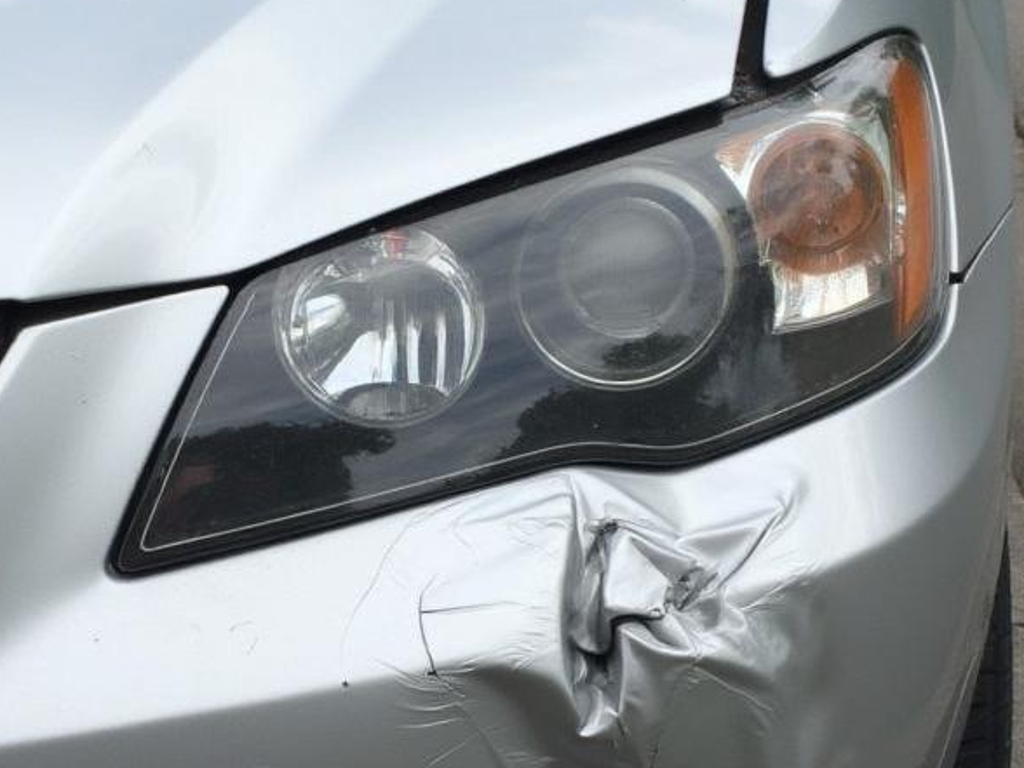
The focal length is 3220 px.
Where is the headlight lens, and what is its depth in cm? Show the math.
Pixel: (566, 323)
Edges: (131, 516), (937, 180)
Size in pixels = sqrt((937 - 131)**2 + (516 - 180)**2) = 873 px
True size ~ 49.2 cm
Distance = focal length * true size / size in pixels = 3220 * 49.2 / 873 = 181.5 cm
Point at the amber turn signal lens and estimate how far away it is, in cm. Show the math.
Pixel: (817, 197)
Edges: (805, 274), (828, 122)
Size in pixels = sqrt((828 - 805)**2 + (274 - 122)**2) = 154 px
True size ~ 8.9 cm
Distance = focal length * true size / size in pixels = 3220 * 8.9 / 154 = 186.1 cm
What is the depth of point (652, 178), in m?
1.84
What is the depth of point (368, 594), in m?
1.72
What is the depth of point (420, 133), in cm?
181.1
